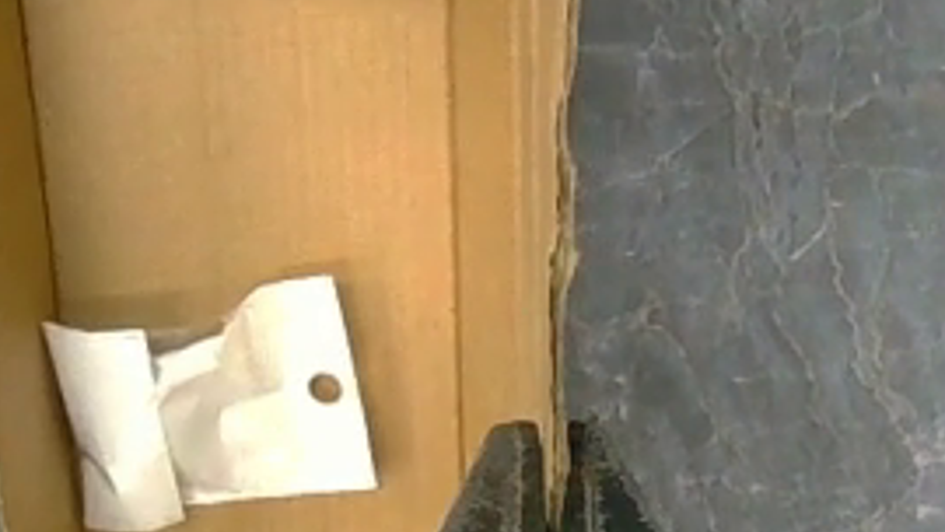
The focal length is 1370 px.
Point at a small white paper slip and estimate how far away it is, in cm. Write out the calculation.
Location: (246, 414)
Edge pixels: (76, 433), (354, 379)
Apparent size = √((354 - 76)² + (433 - 379)²) = 283 px
Actual size ≈ 6.1 cm
Distance from the camera = focal length × actual size / apparent size = 1370 × 6.1 / 283 = 29.5 cm
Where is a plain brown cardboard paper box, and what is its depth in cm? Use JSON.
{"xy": [222, 68], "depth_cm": 28.4}
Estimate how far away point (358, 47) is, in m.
0.286
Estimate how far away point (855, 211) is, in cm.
31.7
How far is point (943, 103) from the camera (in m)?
0.314
